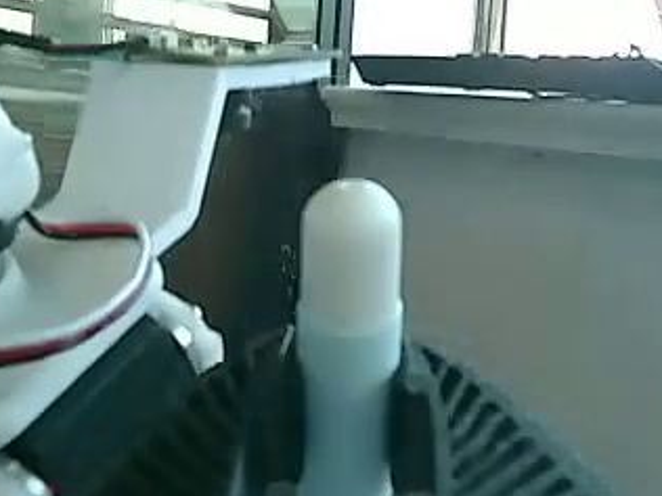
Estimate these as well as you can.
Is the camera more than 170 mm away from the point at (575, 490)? no
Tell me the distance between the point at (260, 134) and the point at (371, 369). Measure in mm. 655 mm
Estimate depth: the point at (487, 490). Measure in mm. 98 mm
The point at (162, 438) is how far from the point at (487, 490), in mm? 36 mm
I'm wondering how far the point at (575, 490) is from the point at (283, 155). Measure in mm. 687 mm
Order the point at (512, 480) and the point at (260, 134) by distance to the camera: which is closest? the point at (512, 480)
